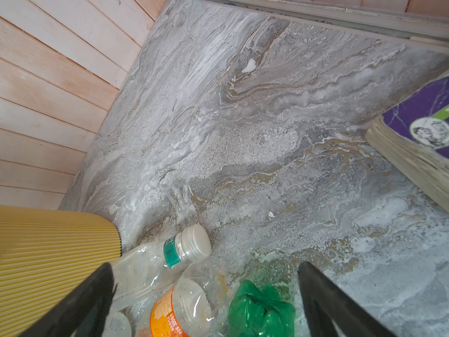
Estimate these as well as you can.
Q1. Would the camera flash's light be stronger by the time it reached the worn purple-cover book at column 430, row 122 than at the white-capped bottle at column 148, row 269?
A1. Yes.

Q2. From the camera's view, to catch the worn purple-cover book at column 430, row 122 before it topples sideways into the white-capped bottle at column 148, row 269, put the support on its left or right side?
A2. Left.

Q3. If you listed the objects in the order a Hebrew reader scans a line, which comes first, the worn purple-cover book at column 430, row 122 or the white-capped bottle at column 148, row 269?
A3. The worn purple-cover book.

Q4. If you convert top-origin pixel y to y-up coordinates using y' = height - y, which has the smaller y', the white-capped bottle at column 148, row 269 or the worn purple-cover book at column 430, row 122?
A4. The white-capped bottle.

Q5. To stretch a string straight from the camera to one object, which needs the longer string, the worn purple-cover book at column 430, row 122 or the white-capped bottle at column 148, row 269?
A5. The white-capped bottle.

